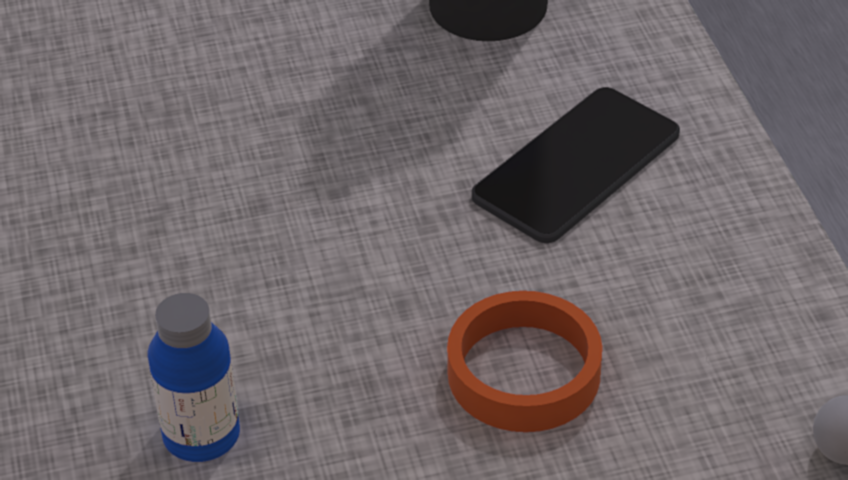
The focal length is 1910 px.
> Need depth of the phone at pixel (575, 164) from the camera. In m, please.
about 1.28 meters
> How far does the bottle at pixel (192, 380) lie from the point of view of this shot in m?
about 1.07 meters
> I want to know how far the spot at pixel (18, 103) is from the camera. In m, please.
about 1.35 meters
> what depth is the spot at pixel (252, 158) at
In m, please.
about 1.30 meters
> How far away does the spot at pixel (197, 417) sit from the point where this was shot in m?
about 1.09 meters
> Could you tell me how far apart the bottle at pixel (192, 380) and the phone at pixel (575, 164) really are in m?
about 0.34 meters
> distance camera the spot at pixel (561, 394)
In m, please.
about 1.12 meters
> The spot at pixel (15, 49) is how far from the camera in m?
about 1.39 meters
